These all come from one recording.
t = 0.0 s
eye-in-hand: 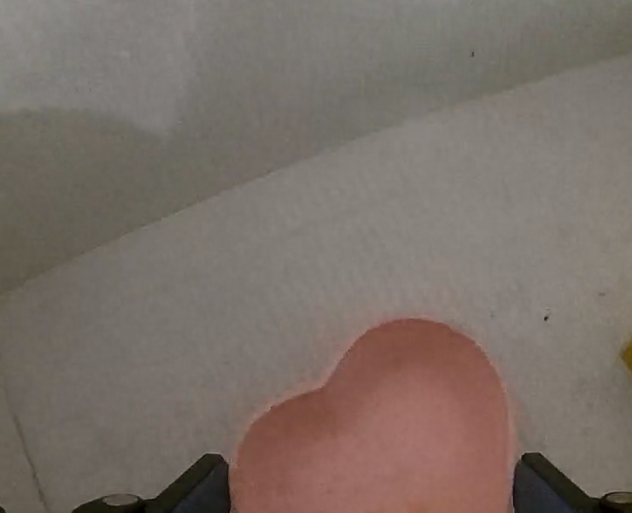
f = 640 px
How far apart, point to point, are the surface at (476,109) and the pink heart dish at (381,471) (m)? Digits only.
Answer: 0.124
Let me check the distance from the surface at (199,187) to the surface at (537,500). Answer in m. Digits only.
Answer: 0.131
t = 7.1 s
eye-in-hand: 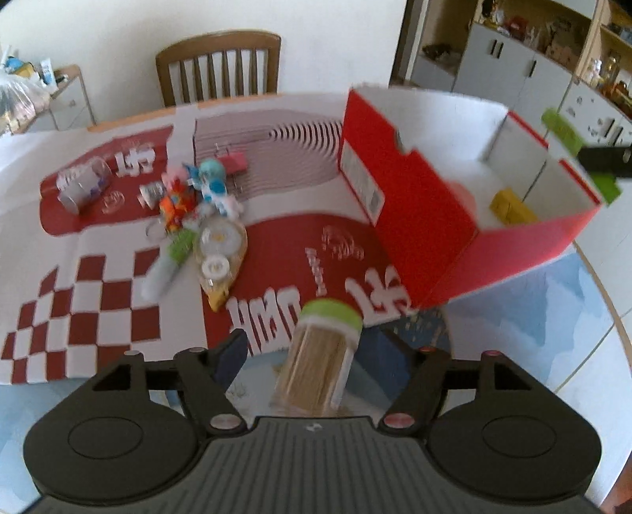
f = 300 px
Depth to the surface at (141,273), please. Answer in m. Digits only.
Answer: 0.239
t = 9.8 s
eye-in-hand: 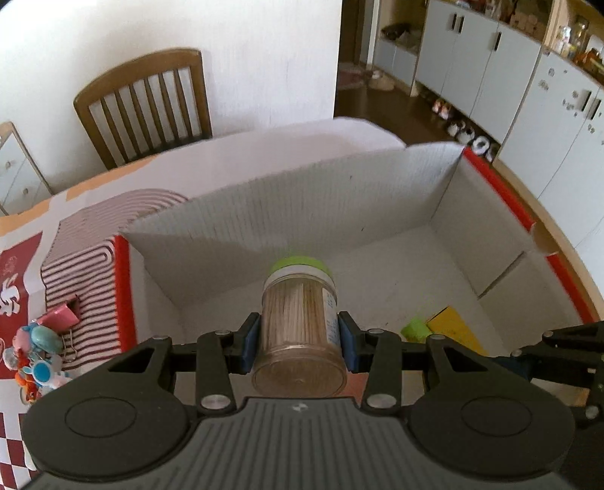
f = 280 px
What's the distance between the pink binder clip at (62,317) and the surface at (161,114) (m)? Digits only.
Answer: 0.880
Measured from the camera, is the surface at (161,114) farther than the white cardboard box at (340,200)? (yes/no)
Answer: Yes
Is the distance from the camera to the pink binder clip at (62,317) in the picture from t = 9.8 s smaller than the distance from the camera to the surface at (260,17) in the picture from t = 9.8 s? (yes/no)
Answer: Yes
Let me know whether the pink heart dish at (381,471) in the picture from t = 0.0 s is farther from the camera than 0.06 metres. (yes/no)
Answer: Yes
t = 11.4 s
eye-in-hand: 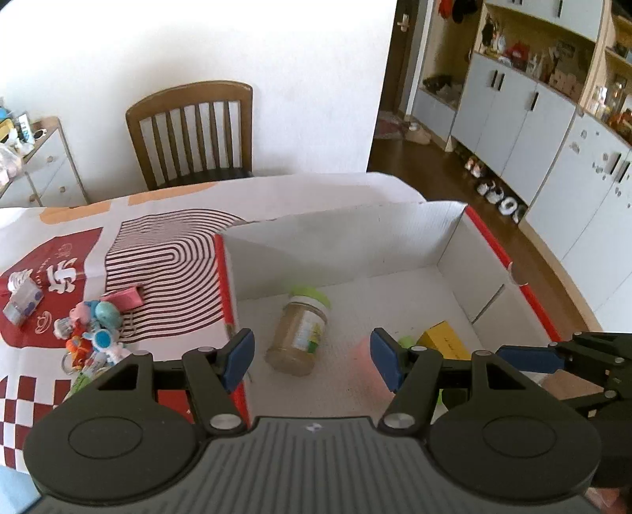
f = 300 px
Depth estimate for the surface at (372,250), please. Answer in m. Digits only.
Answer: 0.323
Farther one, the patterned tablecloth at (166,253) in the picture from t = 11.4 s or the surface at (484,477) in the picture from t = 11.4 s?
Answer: patterned tablecloth at (166,253) in the picture from t = 11.4 s
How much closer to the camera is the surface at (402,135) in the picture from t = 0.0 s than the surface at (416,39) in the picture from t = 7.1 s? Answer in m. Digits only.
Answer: 1.889
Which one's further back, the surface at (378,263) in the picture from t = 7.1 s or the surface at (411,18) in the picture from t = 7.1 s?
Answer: surface at (411,18) in the picture from t = 7.1 s
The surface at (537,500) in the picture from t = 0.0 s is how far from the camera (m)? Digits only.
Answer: 0.118
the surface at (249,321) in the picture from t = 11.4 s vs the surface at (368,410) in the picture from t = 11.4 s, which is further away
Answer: surface at (249,321) in the picture from t = 11.4 s
